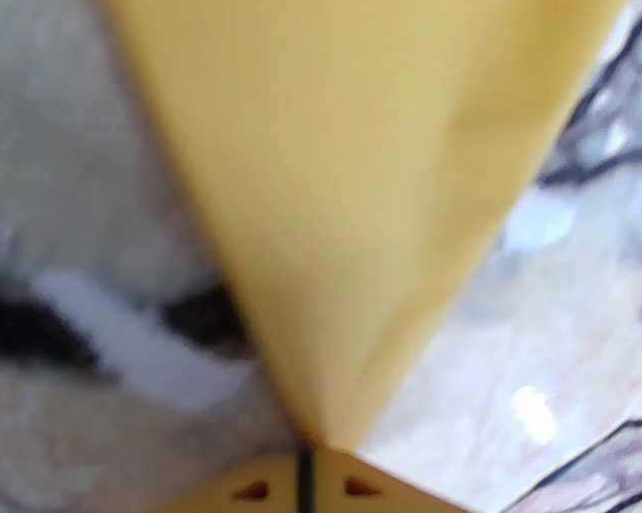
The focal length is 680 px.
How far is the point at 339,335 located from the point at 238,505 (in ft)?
0.08

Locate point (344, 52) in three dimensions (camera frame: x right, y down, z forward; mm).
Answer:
(2, -21, 69)

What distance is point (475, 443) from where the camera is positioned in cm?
11.7

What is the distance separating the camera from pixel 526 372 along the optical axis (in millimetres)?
114

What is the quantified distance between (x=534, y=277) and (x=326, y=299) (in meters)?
0.04

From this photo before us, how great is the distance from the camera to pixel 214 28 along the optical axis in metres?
0.06

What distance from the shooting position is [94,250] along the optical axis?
6.9cm

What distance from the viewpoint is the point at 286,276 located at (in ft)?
0.26

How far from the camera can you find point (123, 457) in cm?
8.4

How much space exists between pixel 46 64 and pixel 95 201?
15 mm

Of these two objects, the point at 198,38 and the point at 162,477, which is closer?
the point at 198,38

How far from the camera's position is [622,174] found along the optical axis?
101 millimetres

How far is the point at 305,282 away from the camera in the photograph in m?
0.08

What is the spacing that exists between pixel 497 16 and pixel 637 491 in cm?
16.0

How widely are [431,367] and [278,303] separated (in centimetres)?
3.2

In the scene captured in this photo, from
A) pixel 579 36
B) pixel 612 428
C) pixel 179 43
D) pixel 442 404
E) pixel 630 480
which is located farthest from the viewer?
pixel 630 480

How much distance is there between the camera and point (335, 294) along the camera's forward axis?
0.08m

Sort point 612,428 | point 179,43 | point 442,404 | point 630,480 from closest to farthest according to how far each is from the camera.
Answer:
point 179,43 → point 442,404 → point 612,428 → point 630,480

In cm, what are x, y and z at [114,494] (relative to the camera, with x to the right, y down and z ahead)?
(-2.8, 3.4, 8.7)

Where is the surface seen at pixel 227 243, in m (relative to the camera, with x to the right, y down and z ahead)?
(-0.010, -0.001, 0.074)

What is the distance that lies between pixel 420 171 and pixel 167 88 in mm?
33

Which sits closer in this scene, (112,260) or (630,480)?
(112,260)

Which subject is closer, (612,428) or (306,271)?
(306,271)
